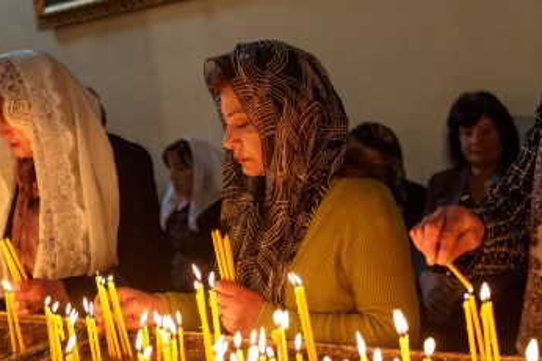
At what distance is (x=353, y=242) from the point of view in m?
2.34

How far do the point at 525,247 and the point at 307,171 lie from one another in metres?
0.57

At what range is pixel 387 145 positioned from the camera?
15.8 feet

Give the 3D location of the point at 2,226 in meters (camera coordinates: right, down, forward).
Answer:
(-0.96, 0.16, 3.40)

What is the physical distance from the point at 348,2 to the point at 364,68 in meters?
0.37

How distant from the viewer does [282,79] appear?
2416 millimetres

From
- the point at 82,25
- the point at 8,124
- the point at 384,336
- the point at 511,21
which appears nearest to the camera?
the point at 384,336

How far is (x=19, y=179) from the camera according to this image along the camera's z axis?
3.37 meters

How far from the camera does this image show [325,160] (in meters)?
2.44

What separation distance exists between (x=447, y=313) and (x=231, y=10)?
248 cm

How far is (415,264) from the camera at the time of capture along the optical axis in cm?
462

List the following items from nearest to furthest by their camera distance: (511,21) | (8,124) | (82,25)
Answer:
(8,124) → (511,21) → (82,25)

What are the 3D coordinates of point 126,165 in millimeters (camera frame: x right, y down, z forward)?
(-508, -52, 3348)

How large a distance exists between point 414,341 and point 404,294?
0.13m

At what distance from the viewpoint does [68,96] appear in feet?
10.6

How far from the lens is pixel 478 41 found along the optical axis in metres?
4.92

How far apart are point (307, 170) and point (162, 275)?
38.6 inches

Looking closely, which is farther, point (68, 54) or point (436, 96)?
point (68, 54)

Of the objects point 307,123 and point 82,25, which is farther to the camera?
point 82,25

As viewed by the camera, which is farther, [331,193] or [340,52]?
[340,52]

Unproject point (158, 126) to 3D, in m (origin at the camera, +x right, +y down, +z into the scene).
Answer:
(-0.74, -0.36, 6.28)

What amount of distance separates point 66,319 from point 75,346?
35cm

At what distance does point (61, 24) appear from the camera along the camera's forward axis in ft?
21.1
